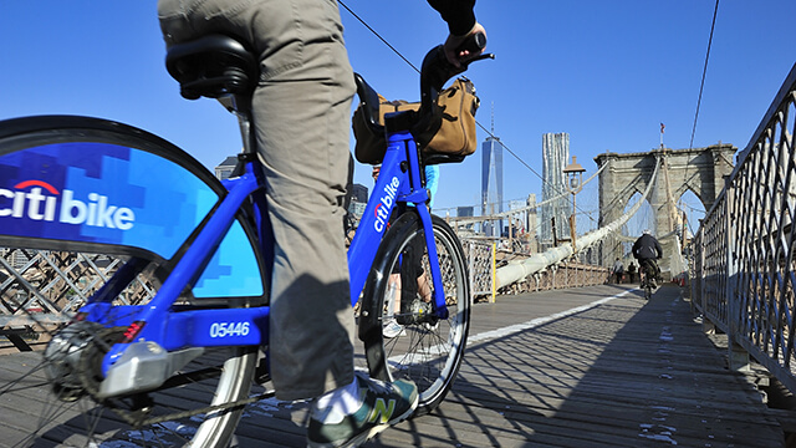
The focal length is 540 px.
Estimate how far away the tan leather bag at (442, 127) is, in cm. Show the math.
Edges: (351, 122), (475, 119)
Real size: about 37.3 cm
Size in pixels = sqrt((475 - 351)^2 + (122 - 119)^2) = 124 px
Depth = focal length * real size / size in pixels = 540 * 37.3 / 124 = 162.4 cm
